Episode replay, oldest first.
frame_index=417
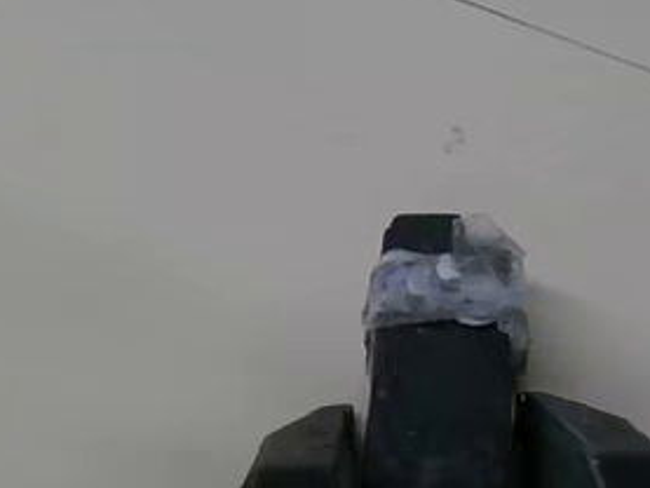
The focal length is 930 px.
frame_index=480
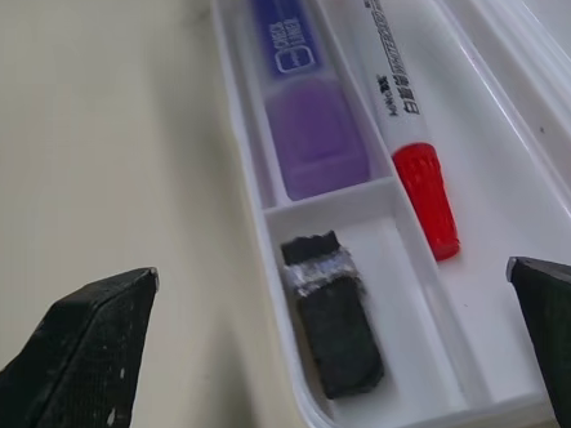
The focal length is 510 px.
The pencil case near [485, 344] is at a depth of 12.5 cm.
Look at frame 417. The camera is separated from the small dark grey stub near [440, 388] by 9.1 cm.
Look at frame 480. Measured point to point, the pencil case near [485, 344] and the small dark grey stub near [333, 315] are 3.8 cm apart.
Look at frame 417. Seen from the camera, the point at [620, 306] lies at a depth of 11.8 cm.
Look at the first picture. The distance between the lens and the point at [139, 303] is 12.2 cm.
